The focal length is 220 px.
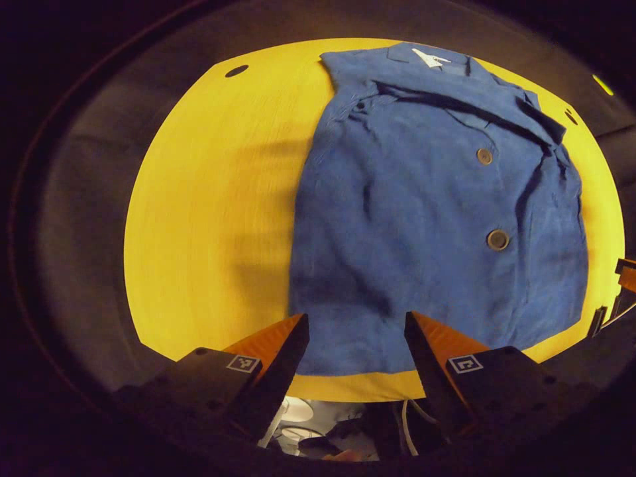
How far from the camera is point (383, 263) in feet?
0.628

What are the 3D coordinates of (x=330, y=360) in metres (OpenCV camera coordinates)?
(0.007, 0.146, 0.190)

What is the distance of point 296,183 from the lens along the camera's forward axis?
0.761 feet

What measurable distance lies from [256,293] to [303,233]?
92 mm

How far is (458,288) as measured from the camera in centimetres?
17.1

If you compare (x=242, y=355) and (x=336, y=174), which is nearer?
(x=242, y=355)

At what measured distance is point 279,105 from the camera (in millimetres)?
252

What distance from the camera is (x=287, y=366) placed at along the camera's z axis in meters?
0.098

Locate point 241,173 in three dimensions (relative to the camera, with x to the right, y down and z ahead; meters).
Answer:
(-0.099, -0.092, 0.245)

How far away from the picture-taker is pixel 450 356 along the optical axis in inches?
2.77

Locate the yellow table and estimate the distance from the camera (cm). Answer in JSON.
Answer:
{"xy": [211, 218], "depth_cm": 24.6}

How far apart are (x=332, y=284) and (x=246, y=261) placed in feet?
0.330

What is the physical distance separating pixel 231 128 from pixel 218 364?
325 mm

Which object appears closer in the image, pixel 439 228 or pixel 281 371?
pixel 281 371

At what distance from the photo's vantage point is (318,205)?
218 mm

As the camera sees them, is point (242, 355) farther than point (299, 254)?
No

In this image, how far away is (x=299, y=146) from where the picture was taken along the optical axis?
0.236 metres

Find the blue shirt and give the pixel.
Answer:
[436,218]

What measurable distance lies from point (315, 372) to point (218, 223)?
0.226 meters
